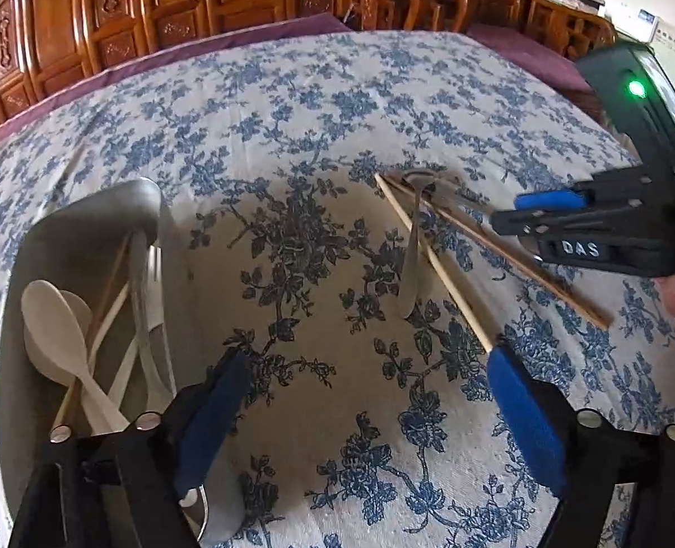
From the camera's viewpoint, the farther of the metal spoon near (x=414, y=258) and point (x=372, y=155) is point (x=372, y=155).
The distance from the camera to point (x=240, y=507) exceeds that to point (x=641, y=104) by 4.2 cm.
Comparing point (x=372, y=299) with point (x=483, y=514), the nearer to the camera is point (x=483, y=514).
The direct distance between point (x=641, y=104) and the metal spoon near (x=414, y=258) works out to 16.3 cm.
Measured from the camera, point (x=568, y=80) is 73.7 cm away.
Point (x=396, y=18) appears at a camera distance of 66.0 cm.
